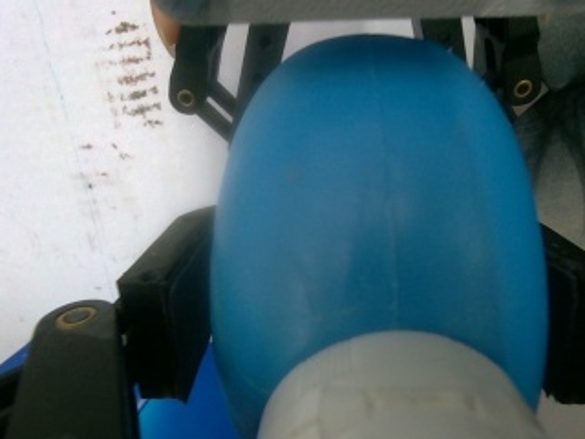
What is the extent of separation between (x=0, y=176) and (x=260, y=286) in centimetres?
36.3

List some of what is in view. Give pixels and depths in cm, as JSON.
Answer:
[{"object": "pale cap", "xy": [401, 392], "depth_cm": 4.7}, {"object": "bottle", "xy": [377, 211], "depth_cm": 5.9}]

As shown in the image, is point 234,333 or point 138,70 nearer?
point 234,333

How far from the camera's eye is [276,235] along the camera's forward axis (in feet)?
0.20

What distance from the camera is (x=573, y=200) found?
402 mm

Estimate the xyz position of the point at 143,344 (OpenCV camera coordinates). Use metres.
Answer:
(-0.027, 0.023, 0.073)

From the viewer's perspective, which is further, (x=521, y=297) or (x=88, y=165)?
(x=88, y=165)

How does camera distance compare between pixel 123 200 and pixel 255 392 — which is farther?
pixel 123 200

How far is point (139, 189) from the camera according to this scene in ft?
1.06

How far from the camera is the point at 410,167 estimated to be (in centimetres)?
6.0

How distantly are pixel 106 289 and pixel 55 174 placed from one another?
0.11 m

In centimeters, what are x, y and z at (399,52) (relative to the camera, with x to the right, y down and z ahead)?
(1.9, -3.0, 7.1)

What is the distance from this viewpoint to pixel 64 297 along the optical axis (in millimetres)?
369

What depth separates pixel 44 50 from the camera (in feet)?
0.97

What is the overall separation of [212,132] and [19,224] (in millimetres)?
193

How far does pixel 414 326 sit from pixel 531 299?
0.02 meters

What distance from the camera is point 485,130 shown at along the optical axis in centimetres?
6.3

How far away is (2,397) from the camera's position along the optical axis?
0.06 meters
